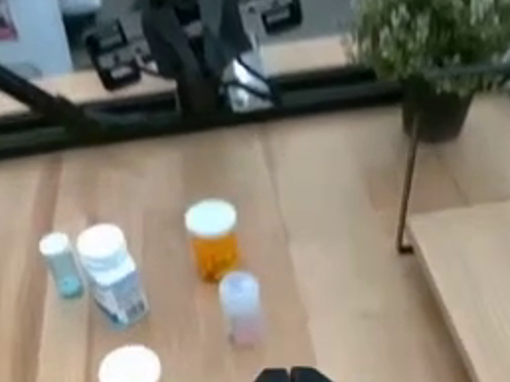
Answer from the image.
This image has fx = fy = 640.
Q1. Right or left: which direction should I push the bottle near (109, 266) to close its gap with the photo's centre line?
A1. right

Q2. Relative to the bottle near (109, 266), is the camera's pointing error a rightward one?
A2. yes

Q3. Which side should I shove the white cap near (131, 365) from, right or left, so it slides out of the frame across the more distant side edge?
A3. left

